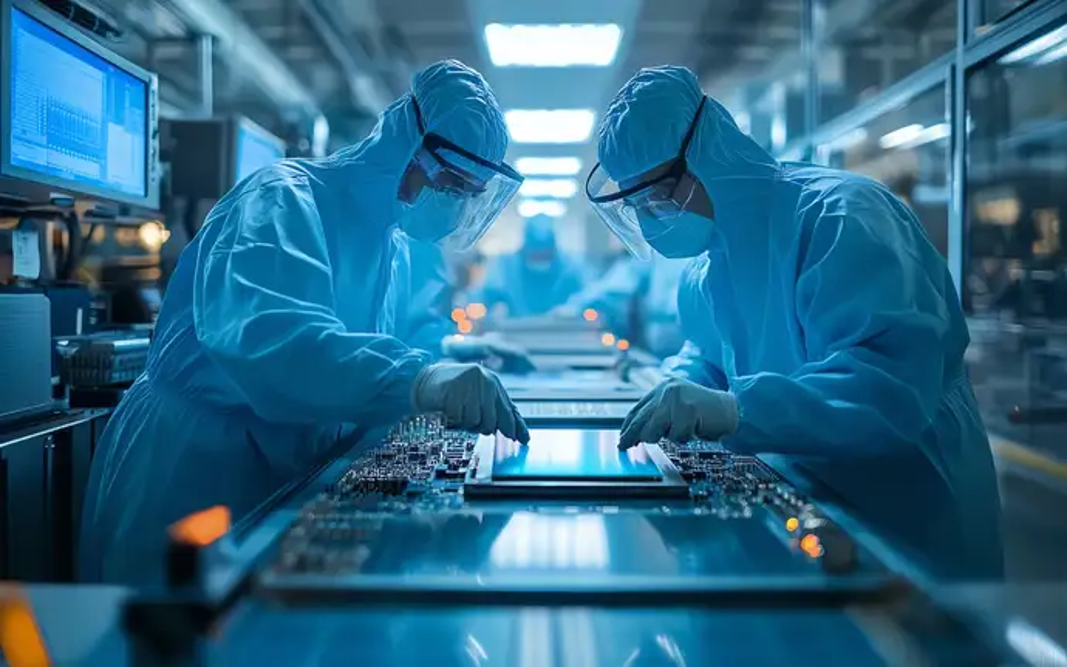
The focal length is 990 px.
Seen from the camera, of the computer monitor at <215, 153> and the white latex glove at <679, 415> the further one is the computer monitor.
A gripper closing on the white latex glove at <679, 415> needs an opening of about 0.3ft.
